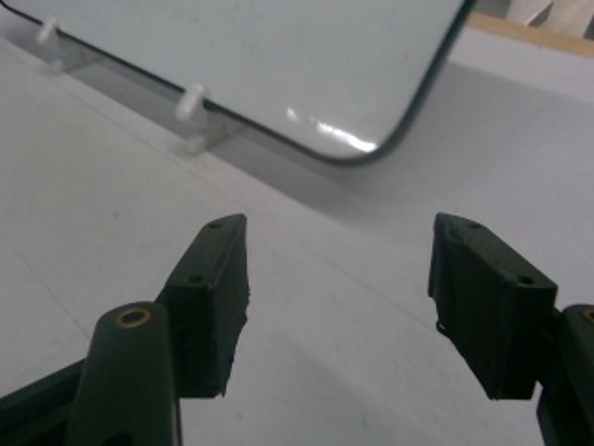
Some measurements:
Input: Distance, pixel (403, 21) to pixel (455, 406), in centimeters? A rough figure will do.
Output: About 16 cm
Input: distance from camera to pixel (142, 114), in centimeters? A rough figure will do.
Output: About 28 cm
Input: Length of the straight line joining pixel (210, 339) and pixel (142, 114), in centimeters? A rough figure will do.
Output: About 24 cm
